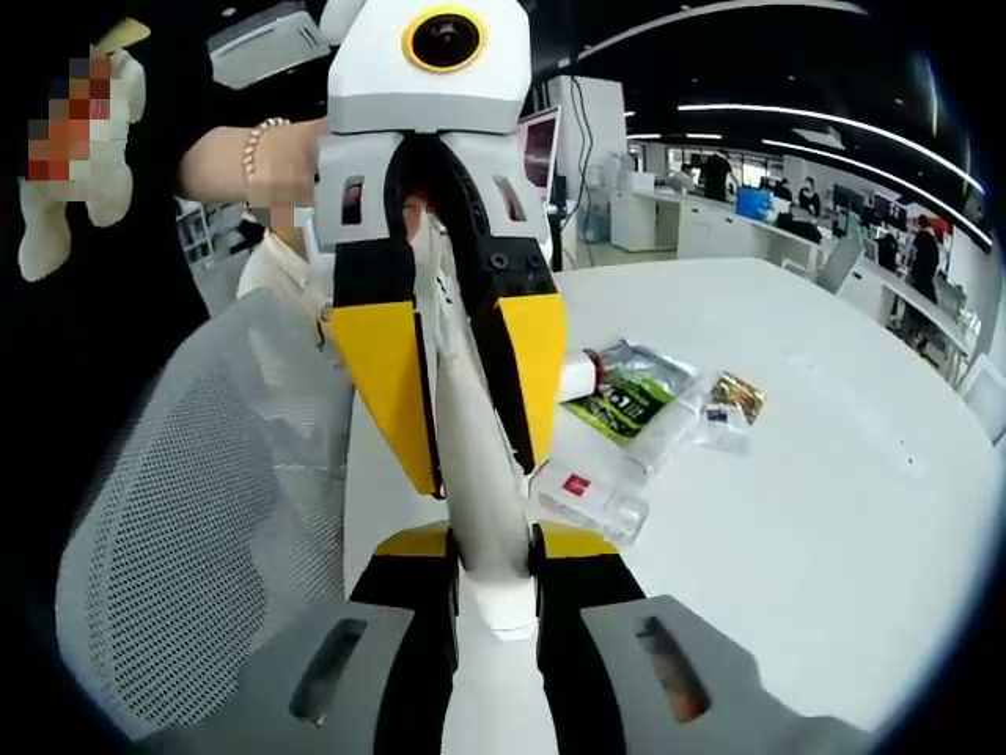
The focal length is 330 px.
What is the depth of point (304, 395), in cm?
30.3
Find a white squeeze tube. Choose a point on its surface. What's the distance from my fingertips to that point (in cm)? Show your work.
Where the fingertips would meet: at (525, 514), depth ≈ 12.8 cm
White squeeze tube: at (488, 507), depth ≈ 8.7 cm
Ahead = object depth - fingertip depth = 8.7 - 12.8 = -4.1 cm
Right of the fingertips ≈ -1.4 cm
Down from the fingertips ≈ -2.0 cm
Straight-line distance = sqrt(ahead^2 + right^2 + down^2) = sqrt((-4.1)^2 + (-1.4)^2 + (-2.0)^2) = 4.8 cm
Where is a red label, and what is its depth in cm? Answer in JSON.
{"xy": [577, 486], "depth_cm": 21.2}
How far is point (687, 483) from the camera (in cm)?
22.9
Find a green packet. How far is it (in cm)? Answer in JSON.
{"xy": [640, 381], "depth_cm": 33.9}
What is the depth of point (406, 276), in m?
0.09
